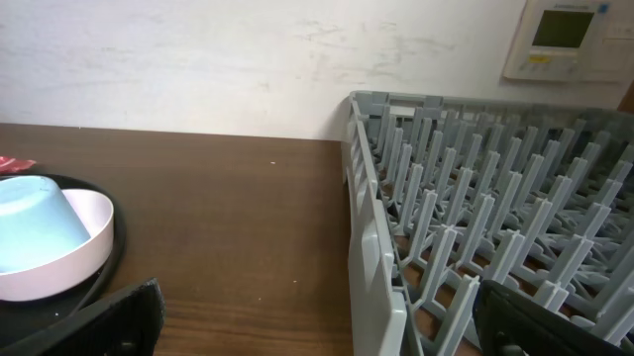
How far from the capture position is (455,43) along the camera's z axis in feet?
1.74

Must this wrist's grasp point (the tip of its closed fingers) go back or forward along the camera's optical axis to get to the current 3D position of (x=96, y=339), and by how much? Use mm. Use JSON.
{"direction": "back", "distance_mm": 27}

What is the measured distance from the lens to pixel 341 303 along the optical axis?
0.30 metres

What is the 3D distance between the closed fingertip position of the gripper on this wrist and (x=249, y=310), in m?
0.22

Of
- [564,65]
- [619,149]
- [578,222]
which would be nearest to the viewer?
[578,222]

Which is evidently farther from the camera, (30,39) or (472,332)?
(30,39)

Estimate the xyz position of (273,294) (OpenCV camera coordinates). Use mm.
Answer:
(-38, 111, 302)

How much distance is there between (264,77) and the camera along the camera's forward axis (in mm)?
565

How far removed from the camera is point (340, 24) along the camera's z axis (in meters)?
0.52

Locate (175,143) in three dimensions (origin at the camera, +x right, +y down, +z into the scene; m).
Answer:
(-0.248, -0.059, 0.574)

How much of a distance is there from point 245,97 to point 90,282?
384 millimetres

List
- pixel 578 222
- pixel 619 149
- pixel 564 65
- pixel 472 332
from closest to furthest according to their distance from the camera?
pixel 472 332 → pixel 578 222 → pixel 619 149 → pixel 564 65

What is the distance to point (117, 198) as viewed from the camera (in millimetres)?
424

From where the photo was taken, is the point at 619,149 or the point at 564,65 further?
the point at 564,65

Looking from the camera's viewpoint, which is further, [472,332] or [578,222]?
[578,222]

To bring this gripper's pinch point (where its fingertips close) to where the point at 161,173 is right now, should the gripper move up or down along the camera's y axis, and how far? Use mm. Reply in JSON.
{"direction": "up", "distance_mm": 40}

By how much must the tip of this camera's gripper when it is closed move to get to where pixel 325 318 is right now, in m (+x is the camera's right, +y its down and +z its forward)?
(0.010, 0.090, 0.187)

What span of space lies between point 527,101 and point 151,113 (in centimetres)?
69.7

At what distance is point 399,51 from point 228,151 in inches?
13.31

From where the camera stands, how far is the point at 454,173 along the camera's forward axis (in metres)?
0.50

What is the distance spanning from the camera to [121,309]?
0.08 meters

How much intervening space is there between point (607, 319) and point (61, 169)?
656 mm

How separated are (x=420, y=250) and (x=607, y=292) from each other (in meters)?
0.16

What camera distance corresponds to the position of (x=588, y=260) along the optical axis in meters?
0.36

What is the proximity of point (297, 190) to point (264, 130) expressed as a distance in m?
0.20

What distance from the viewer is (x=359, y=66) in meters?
0.55

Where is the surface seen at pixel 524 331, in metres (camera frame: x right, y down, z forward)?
(0.048, 0.036, 0.073)
